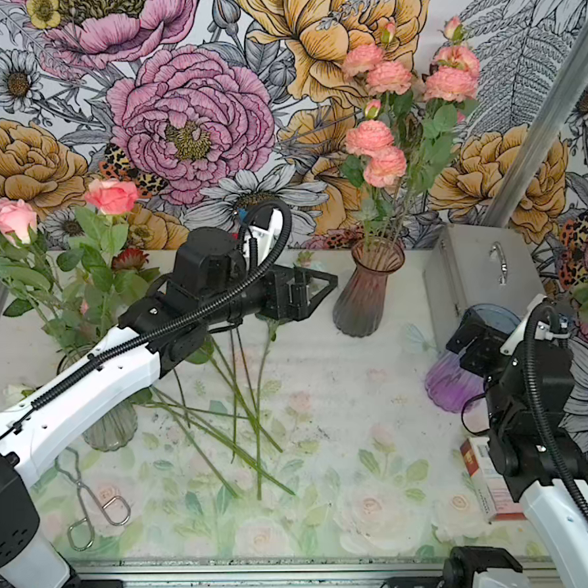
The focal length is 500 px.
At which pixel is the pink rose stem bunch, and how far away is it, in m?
(0, 231), 0.665 m
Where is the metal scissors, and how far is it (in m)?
(80, 537), 0.825 m
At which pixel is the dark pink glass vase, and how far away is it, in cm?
(355, 310), 102.6 cm
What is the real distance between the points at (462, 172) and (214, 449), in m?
0.80
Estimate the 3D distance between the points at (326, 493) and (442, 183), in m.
0.72
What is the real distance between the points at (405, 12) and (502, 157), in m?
0.41
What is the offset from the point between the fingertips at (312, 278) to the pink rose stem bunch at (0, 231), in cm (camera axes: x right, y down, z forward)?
-42.4, -6.0, -4.9
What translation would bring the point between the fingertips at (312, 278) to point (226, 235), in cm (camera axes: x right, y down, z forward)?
-12.5, -4.5, -13.2
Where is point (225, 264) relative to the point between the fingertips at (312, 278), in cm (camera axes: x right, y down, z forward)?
-12.6, -1.1, -14.5
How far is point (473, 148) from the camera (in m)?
1.06
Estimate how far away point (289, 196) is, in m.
1.15
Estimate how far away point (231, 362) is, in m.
1.03
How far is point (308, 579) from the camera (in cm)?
79.0
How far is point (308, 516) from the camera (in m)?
0.84
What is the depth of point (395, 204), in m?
1.17
